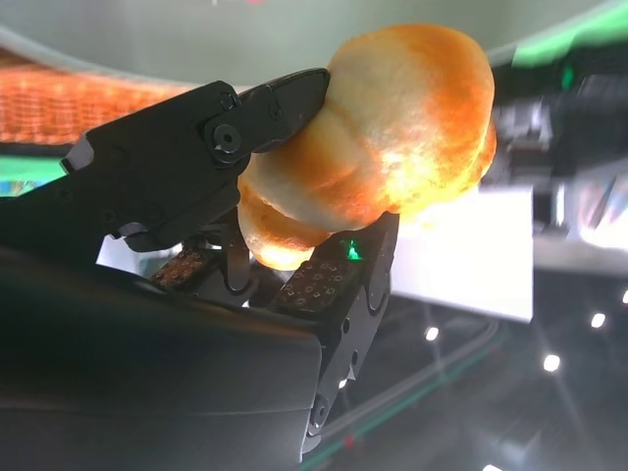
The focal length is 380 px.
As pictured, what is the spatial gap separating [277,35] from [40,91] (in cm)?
22.1

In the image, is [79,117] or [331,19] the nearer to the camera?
[331,19]

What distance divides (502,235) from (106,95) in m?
2.39

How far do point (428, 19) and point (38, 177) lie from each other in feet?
2.53

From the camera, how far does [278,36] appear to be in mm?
202

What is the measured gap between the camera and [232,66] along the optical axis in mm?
202

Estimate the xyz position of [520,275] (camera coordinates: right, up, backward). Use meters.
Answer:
(1.215, -0.244, -2.288)

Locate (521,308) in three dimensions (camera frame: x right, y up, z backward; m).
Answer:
(1.239, -0.452, -2.320)

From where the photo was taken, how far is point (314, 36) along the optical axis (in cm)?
20.5

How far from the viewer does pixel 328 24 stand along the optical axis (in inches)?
8.01

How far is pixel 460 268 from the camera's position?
2.58m

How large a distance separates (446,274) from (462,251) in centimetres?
21.5

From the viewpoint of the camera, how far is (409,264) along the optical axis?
2.91 metres

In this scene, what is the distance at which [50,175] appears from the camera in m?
0.71

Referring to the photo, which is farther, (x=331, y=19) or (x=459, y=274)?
(x=459, y=274)

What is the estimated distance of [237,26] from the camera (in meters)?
0.20

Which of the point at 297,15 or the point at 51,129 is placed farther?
the point at 51,129
